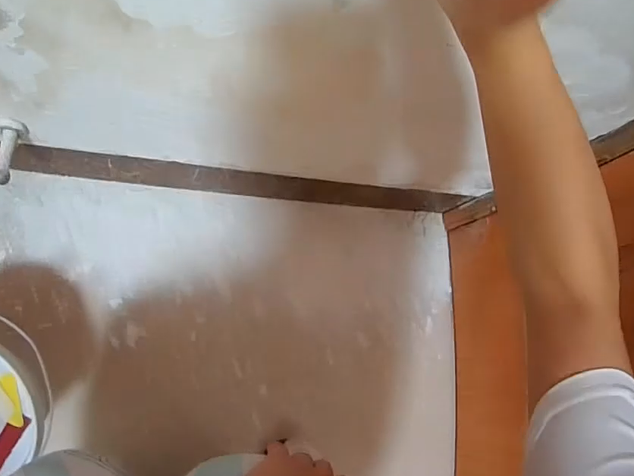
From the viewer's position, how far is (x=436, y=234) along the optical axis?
0.849 meters

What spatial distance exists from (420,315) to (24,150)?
687 mm

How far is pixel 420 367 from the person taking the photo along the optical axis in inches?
31.12

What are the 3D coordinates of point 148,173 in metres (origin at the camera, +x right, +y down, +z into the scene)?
(-0.237, -0.087, 0.621)

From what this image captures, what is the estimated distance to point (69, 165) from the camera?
58.1 centimetres

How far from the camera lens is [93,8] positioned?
0.278 m

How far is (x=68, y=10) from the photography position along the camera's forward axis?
274 millimetres

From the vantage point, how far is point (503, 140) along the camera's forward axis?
21.9cm

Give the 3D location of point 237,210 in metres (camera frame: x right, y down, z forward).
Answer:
(-0.121, -0.041, 0.706)

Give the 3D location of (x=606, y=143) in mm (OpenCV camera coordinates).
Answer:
(394, -110, 531)

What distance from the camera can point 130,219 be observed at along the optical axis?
0.639 meters

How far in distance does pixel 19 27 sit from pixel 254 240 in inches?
18.72

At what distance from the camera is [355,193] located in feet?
2.372

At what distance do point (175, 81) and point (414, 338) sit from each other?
0.588 m

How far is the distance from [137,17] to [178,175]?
344 millimetres

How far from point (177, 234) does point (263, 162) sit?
0.556ft

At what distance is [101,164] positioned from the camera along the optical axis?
1.899 feet
